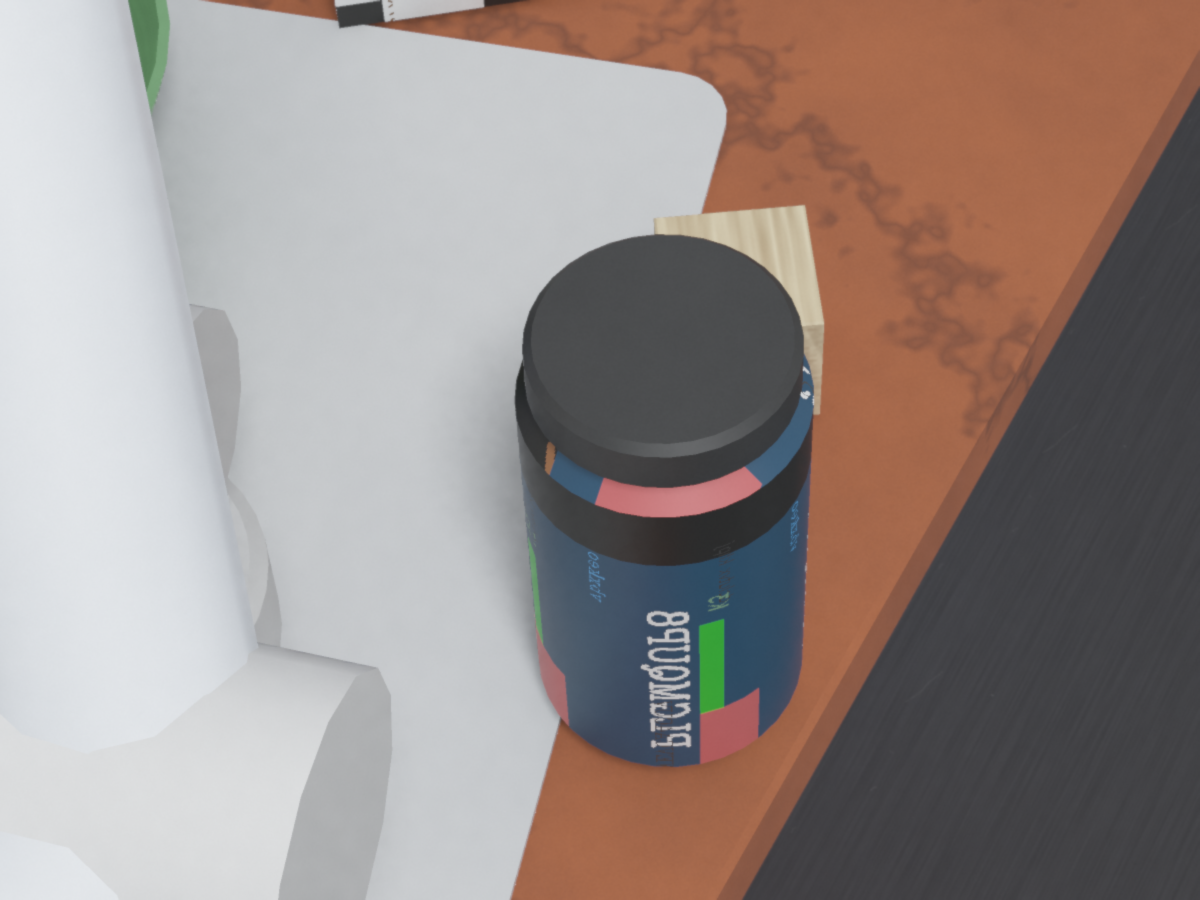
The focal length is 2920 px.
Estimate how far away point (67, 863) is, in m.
0.480
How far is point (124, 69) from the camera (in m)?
0.470
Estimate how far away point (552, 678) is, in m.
0.698
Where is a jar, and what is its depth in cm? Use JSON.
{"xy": [666, 496], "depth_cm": 61.2}
